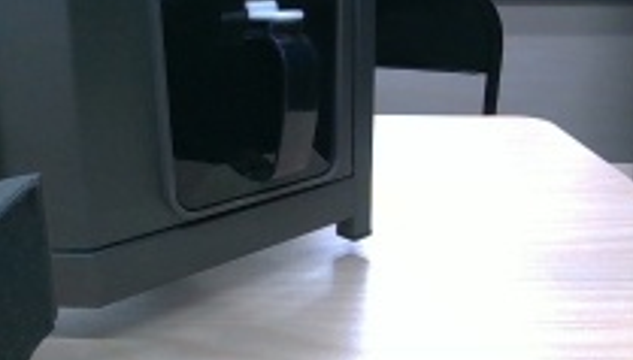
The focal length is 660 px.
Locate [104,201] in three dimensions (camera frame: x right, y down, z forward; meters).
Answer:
(-0.062, 0.006, 0.192)

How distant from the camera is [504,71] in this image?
5.478 ft

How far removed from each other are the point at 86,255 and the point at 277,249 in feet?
0.376

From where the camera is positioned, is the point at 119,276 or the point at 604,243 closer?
the point at 119,276

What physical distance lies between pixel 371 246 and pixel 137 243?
12.6 cm

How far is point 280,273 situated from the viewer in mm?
271

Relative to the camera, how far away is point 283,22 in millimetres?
217

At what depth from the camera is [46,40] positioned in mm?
179

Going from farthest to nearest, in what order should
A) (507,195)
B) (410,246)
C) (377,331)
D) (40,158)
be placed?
(507,195) > (410,246) > (377,331) > (40,158)

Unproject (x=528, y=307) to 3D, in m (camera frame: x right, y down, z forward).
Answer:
(0.078, 0.047, 0.247)

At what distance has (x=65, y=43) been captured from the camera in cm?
17.8

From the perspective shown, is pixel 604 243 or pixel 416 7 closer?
pixel 604 243

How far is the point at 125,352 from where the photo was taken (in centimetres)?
21.2

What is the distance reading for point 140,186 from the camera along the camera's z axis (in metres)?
0.201

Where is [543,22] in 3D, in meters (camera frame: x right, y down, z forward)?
(0.552, -0.385, 1.614)

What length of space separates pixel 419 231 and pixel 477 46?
75.8 centimetres

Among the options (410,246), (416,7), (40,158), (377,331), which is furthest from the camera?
(416,7)

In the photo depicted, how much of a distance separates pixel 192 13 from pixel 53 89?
0.049 meters

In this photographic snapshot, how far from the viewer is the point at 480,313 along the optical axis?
24.1 cm

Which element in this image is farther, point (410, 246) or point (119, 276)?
point (410, 246)

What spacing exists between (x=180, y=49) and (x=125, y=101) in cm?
2.4

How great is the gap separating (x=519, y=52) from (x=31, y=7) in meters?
1.601

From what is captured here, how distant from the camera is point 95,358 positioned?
0.683ft
